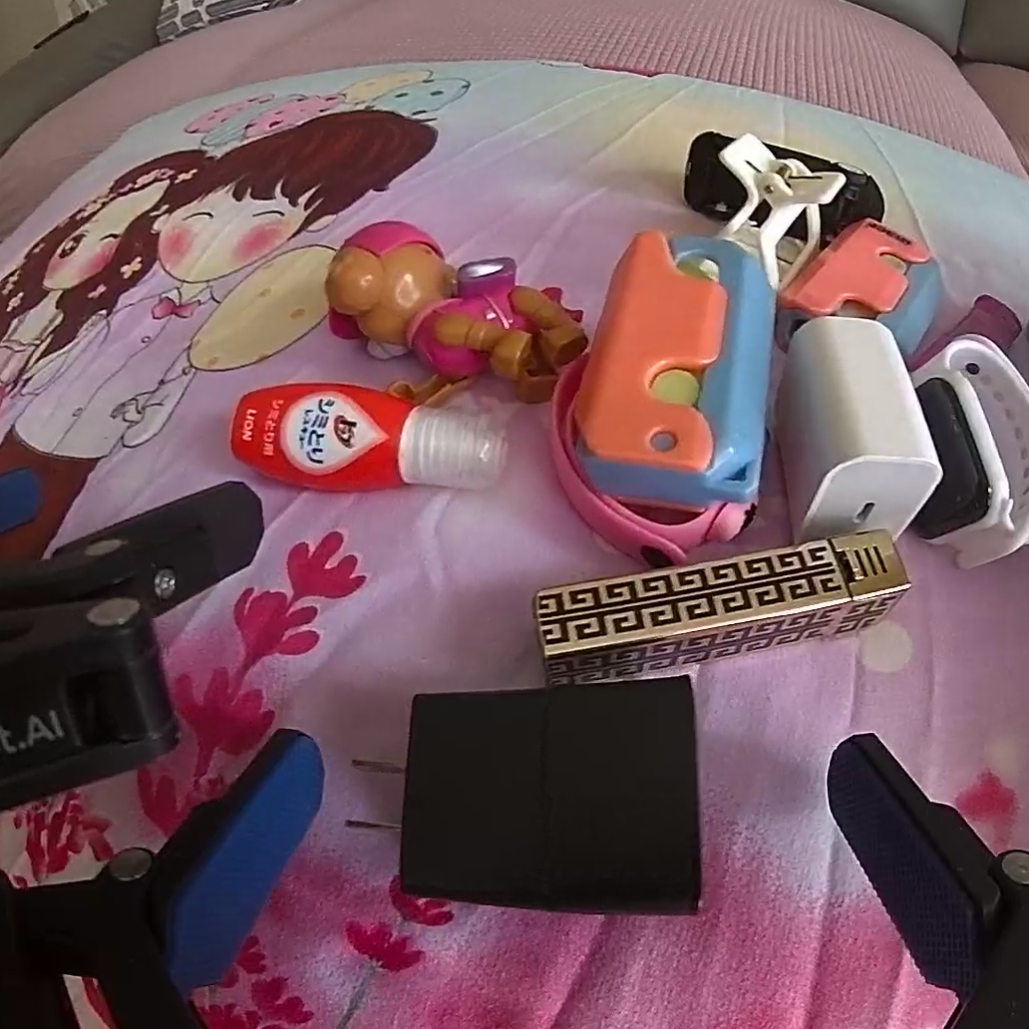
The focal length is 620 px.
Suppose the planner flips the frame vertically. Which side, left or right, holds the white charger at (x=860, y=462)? right
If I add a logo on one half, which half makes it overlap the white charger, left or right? right
